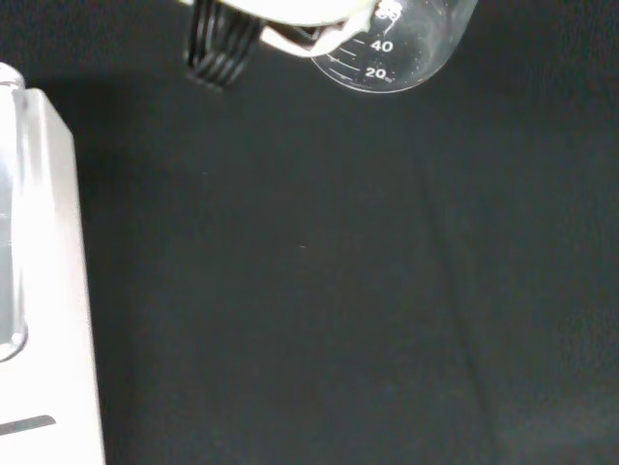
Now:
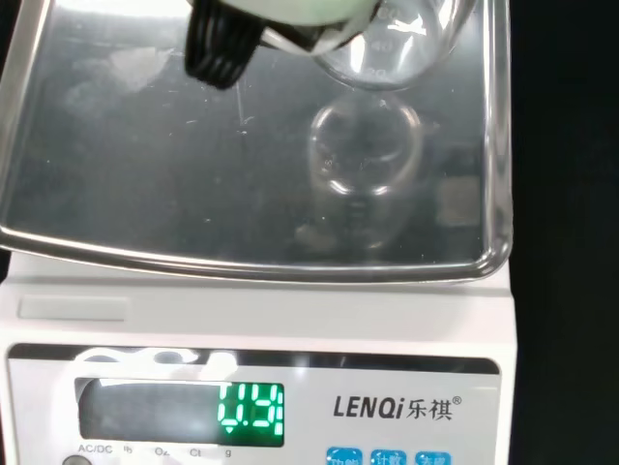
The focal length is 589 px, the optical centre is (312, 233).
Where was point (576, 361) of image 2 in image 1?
[174, 394]
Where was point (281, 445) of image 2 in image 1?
out of view
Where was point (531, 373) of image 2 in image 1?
[138, 413]
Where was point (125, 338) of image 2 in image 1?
out of view
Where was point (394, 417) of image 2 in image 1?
out of view
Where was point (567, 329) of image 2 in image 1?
[165, 371]
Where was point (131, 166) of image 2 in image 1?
out of view
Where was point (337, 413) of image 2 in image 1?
out of view
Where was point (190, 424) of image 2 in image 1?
out of view
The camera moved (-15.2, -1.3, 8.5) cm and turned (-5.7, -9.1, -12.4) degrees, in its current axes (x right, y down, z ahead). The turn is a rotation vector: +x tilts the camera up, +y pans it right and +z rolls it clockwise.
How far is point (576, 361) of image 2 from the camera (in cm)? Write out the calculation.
Same point in image 1: (174, 394)
Lens distortion: small
With the camera's turn undone = (174, 394) rotated by (5.7, 9.1, 12.4) degrees = (248, 308)
Shift in x = 248 - 576 = -328 px
Pixels from centre = 248 - 312 = -64 px
Depth = (focal length * move right - pixels from centre * move ahead) / shift = (589 * (-15.2) - (-64) * 8.5) / (-328) = (-8952.8 - (-544)) / (-328) = -8408.8 / (-328) = 25.6 cm
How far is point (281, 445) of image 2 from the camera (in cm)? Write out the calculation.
Same point in image 1: out of view, so can't triangulate
Estimated depth ≈ 22.1 cm
